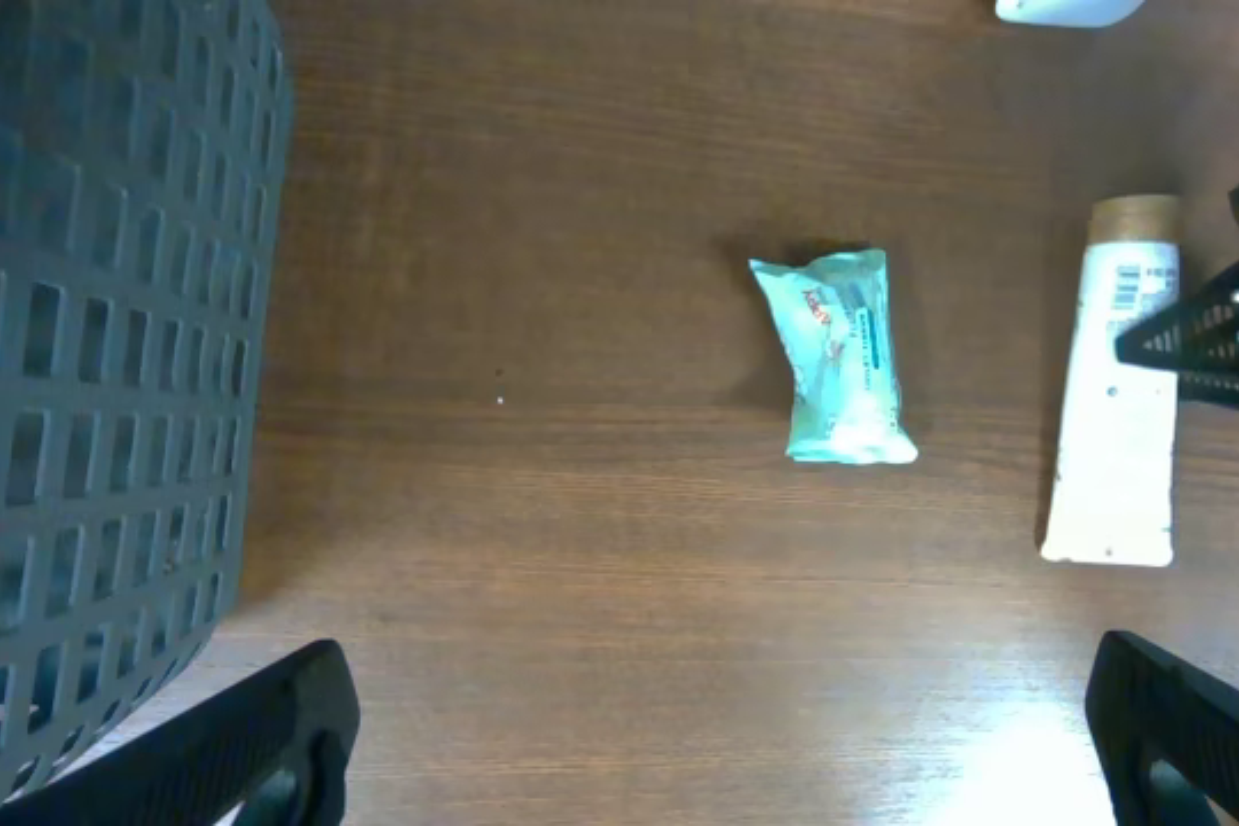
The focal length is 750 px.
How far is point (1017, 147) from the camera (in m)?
0.463
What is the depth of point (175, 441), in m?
0.303
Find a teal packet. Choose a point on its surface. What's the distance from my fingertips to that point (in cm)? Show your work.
Where the fingertips would meet: pixel (721, 678), depth ≈ 9.5 cm
Teal packet: pixel (829, 297), depth ≈ 39.9 cm
Ahead = object depth - fingertip depth = 39.9 - 9.5 = 30.4 cm
Right of the fingertips ≈ 5.4 cm
Down from the fingertips ≈ -9.7 cm
Straight-line distance = √(ahead² + right² + down²) = √(30.4² + 5.4² + (-9.7)²) = 32.4 cm
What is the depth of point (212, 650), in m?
0.389
